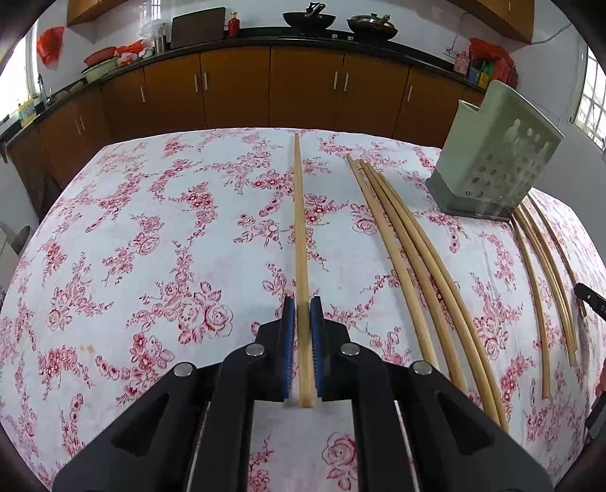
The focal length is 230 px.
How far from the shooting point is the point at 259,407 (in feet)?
0.31

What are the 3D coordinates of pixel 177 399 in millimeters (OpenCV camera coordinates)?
(-34, 41, 46)

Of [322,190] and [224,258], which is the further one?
[322,190]

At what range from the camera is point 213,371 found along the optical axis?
2.52 inches

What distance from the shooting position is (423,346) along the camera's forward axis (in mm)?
119

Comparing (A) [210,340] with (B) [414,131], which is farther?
(B) [414,131]

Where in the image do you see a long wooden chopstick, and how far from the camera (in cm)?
[299,226], 16.4 cm

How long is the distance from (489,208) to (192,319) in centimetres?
29.7

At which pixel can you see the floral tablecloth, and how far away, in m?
[132, 246], 0.149 m

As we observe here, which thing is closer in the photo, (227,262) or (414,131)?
(227,262)

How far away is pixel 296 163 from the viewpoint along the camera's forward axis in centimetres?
22.1

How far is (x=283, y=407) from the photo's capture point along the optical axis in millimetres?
96

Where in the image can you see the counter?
(255, 35)

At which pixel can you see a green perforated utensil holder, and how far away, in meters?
[492, 155], 0.145 meters

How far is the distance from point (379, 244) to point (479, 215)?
0.485 feet

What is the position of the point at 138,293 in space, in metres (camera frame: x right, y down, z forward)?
(-0.109, 0.032, 0.126)

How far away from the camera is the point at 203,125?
46.97 inches

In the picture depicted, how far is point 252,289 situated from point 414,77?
1453 mm

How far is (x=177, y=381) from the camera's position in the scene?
53mm

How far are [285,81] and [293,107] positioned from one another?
0.559 ft

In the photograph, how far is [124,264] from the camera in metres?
0.14
